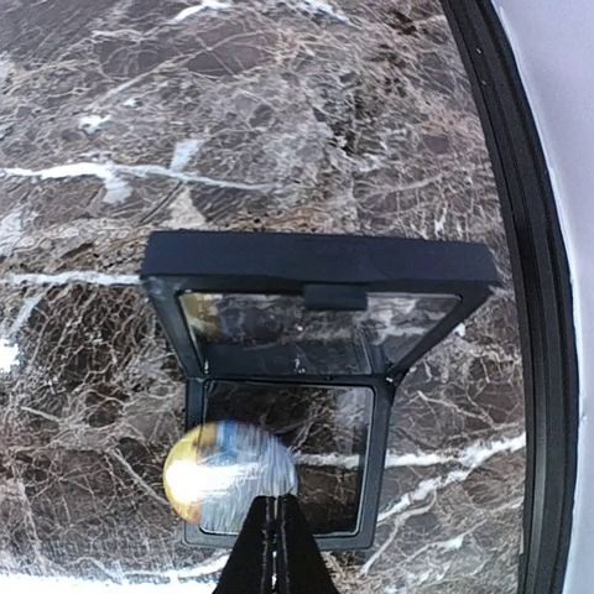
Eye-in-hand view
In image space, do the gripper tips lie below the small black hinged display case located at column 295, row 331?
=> yes
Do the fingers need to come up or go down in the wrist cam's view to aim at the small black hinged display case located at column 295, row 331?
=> up
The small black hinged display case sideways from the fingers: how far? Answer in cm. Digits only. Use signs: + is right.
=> 0.4
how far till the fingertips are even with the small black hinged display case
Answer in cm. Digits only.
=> 2.2
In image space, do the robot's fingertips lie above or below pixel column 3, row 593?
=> above
